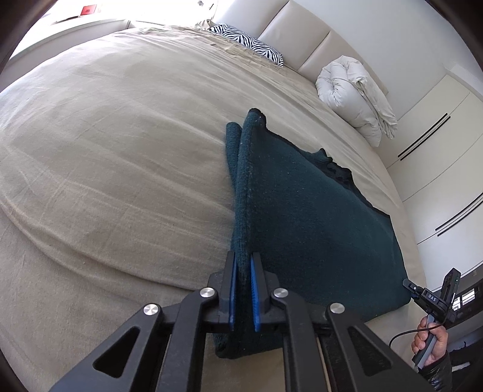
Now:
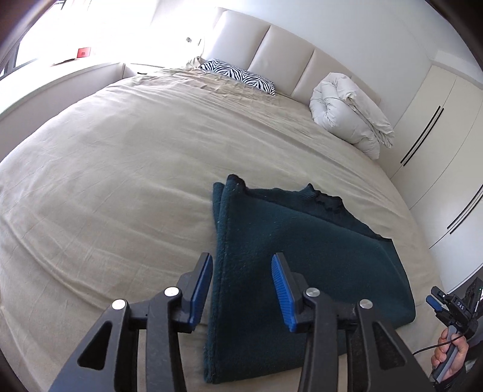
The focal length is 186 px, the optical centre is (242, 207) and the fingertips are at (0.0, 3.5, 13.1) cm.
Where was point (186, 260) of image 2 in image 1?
[190, 205]
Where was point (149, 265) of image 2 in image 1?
[141, 206]
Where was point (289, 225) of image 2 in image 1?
[306, 178]
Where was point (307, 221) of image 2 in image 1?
[322, 180]
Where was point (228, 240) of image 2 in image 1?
[250, 175]
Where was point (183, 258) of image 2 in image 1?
[186, 202]
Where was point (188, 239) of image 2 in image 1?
[195, 179]
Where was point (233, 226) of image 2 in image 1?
[255, 160]
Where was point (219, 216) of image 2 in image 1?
[239, 149]
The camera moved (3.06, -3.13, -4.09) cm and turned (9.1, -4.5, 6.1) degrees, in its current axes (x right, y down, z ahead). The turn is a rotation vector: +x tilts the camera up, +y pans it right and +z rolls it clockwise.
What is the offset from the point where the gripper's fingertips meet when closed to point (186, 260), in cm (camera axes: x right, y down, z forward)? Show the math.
In image 1: (190, 205)
Lens distortion: too large to triangulate
Estimated depth ≈ 17.8 cm
Right of the camera ≈ -5.7 cm
Down from the camera ≈ 5.5 cm
From the fingertips = (right, down, depth) − fingertips = (-5.7, 5.5, 17.8) − (0.0, 3.5, 13.1) = (-5.7, 2.0, 4.7) cm
Between the fingers? no
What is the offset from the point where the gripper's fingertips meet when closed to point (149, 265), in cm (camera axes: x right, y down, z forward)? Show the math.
In image 1: (141, 206)
Lens distortion: too large to triangulate
Estimated depth ≈ 15.6 cm
Right of the camera ≈ -8.8 cm
Down from the camera ≈ 5.5 cm
From the fingertips = (right, down, depth) − fingertips = (-8.8, 5.5, 15.6) − (0.0, 3.5, 13.1) = (-8.8, 2.0, 2.5) cm
Between the fingers? no
